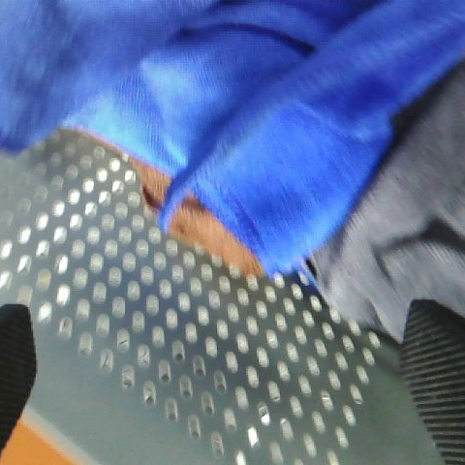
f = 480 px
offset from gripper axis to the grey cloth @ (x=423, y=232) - 0.074 m to the right; 0.005 m up
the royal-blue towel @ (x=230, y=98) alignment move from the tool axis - 0.005 m to the right; 0.050 m up
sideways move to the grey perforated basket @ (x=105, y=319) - 0.044 m to the left
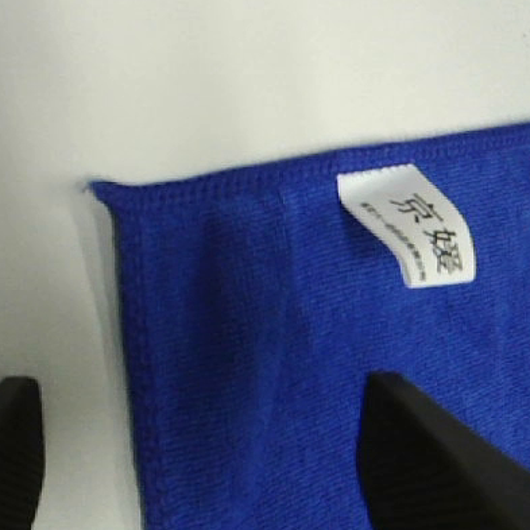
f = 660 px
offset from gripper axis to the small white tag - 0.047 m to the right; 0.026 m up
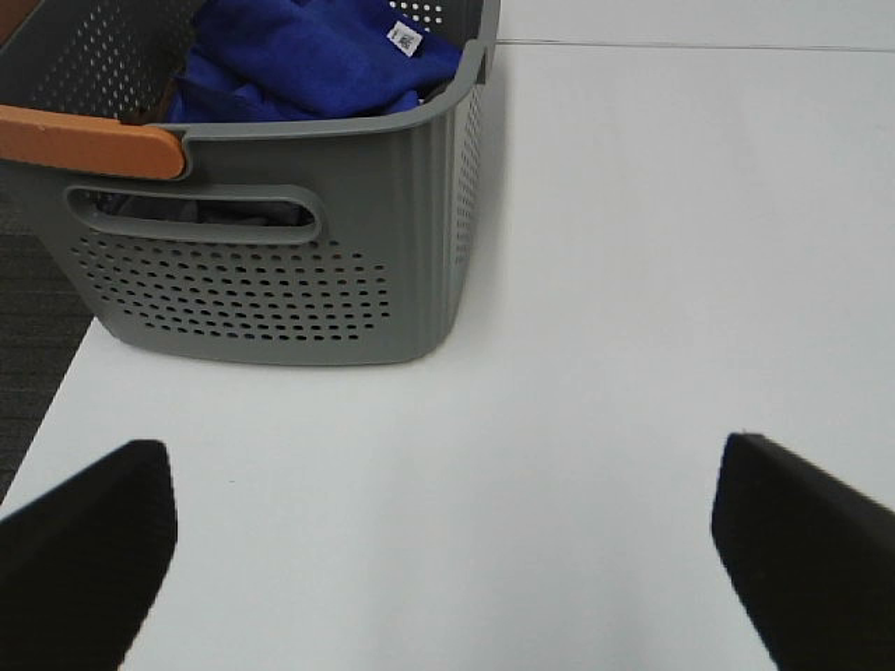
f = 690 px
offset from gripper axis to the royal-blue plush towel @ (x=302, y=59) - 0.093 m to the left; 0.061 m up
